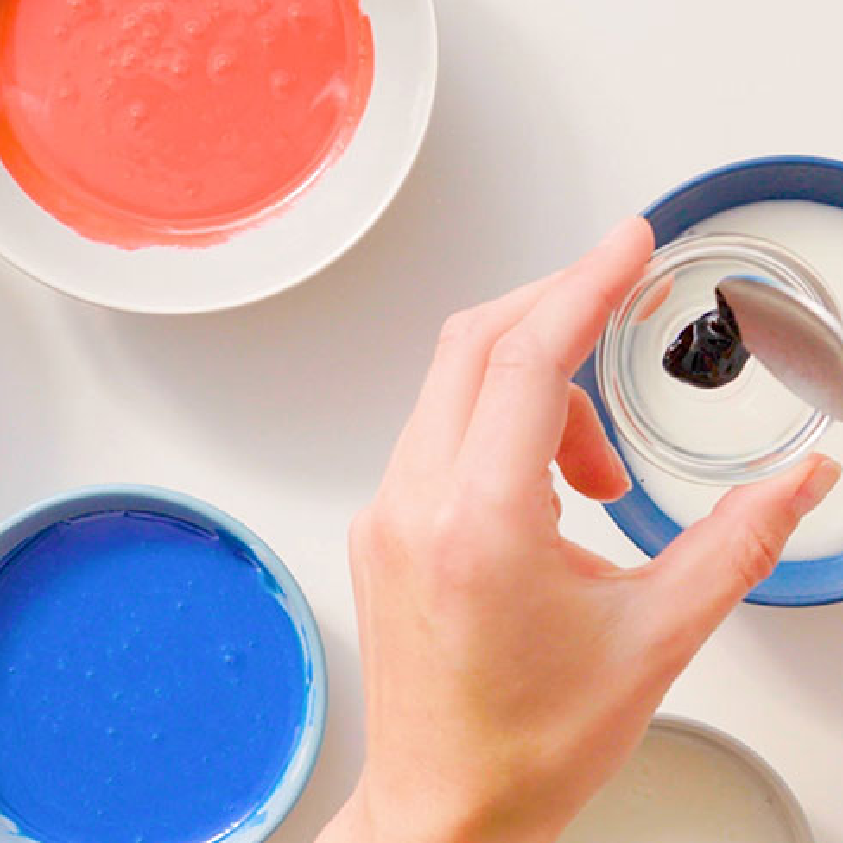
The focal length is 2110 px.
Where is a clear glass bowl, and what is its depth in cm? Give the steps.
Pixel: (686, 410)
Edges: (686, 235), (717, 484)
Span in pixels = sqrt((717 - 686)^2 + (484 - 235)^2) = 251 px
Real span ≈ 7.0 cm
Distance = focal length * real span / span in pixels = 2110 * 7.0 / 251 = 58.8 cm
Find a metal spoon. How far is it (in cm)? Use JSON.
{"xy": [812, 358], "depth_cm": 51.5}
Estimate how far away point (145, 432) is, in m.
0.627
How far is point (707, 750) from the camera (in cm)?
59.1
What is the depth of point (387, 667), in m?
0.510
